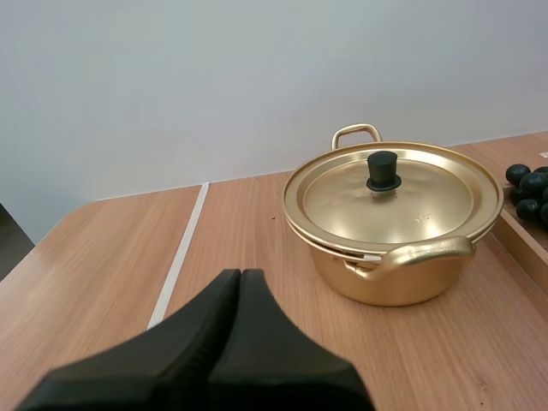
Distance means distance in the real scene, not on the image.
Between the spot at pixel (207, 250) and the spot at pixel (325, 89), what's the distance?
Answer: Roughly 25.4 cm
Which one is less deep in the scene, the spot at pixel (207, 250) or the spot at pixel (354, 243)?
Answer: The spot at pixel (354, 243)
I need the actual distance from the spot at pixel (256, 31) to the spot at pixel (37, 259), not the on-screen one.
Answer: Roughly 39.6 cm
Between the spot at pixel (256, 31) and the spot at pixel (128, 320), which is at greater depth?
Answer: The spot at pixel (256, 31)
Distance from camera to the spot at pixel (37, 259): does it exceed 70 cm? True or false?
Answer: False
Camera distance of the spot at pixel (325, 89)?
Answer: Roughly 43.5 cm
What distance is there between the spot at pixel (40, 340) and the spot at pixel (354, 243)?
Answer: Roughly 29.6 cm
